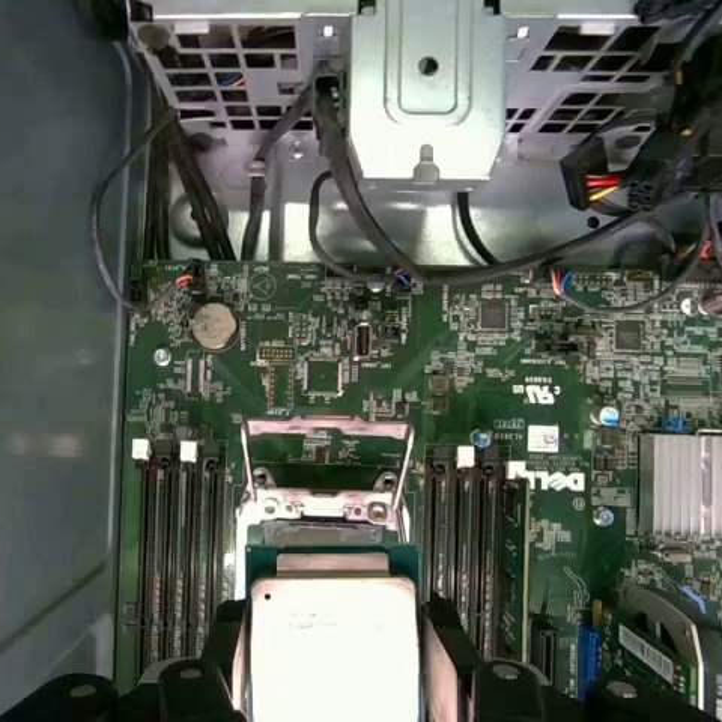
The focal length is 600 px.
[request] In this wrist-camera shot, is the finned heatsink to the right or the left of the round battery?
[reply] right
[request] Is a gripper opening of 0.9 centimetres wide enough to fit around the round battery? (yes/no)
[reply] No.
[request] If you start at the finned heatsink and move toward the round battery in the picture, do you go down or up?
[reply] up
